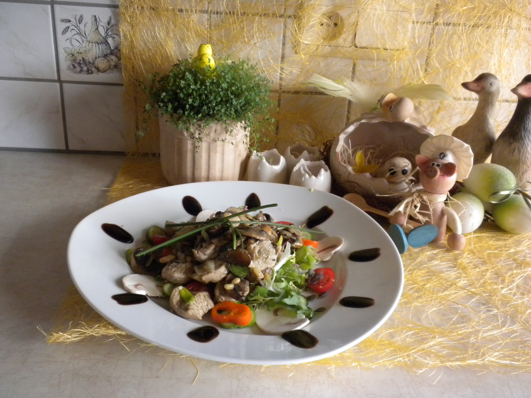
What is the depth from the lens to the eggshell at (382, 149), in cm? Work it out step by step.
Edge pixels: (330, 153), (418, 153)
Real span across the line of sight ≈ 11.6 cm
Span in the image = 418 - 330 = 88 px
Focal length ≈ 570 px
Distance from the camera = focal length · real span / span in the image = 570 · 11.6 / 88 = 75.1 cm
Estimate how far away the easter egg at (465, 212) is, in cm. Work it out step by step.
Edge pixels: (457, 193), (478, 227)
Real span across the line of sight ≈ 4.8 cm
Span in the image = √((478 - 457)² + (227 - 193)²) = 40 px
Distance from the camera = focal length · real span / span in the image = 570 · 4.8 / 40 = 68.4 cm
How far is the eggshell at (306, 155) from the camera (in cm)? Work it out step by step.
Edge pixels: (287, 173), (320, 152)
Real span across the line of sight ≈ 5.2 cm
Span in the image = √((320 - 287)² + (173 - 152)²) = 39 px
Distance from the camera = focal length · real span / span in the image = 570 · 5.2 / 39 = 76.0 cm
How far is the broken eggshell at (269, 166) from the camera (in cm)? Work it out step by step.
Edge pixels: (246, 168), (286, 168)
Real span across the line of sight ≈ 5.2 cm
Span in the image = 286 - 246 = 40 px
Distance from the camera = focal length · real span / span in the image = 570 · 5.2 / 40 = 74.1 cm
